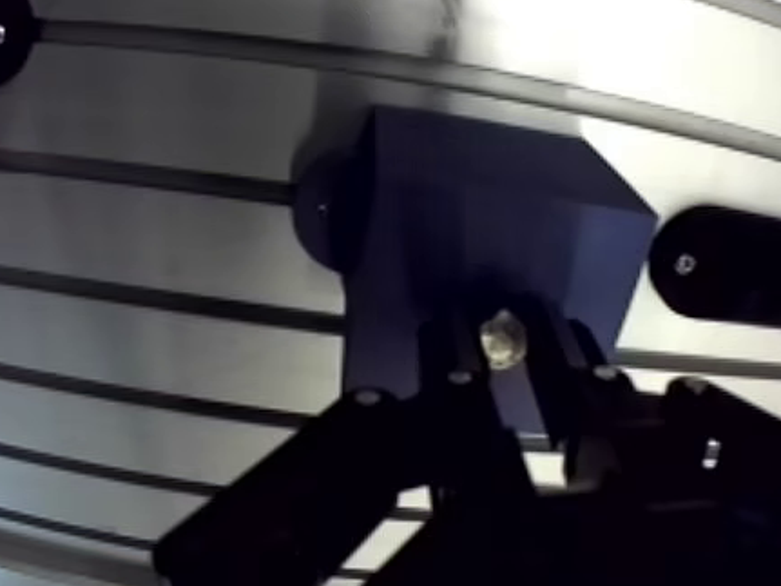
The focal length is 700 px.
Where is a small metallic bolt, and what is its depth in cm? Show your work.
Pixel: (511, 345)
Endpoints: (493, 317), (514, 365)
Size in the image = sqrt((514 - 493)^2 + (365 - 317)^2) = 52 px
Actual size ≈ 1.3 cm
Distance from the camera = focal length * actual size / size in the image = 700 * 1.3 / 52 = 17.5 cm
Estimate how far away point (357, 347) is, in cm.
18.5
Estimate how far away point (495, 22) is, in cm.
21.6
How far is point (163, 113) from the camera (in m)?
0.228
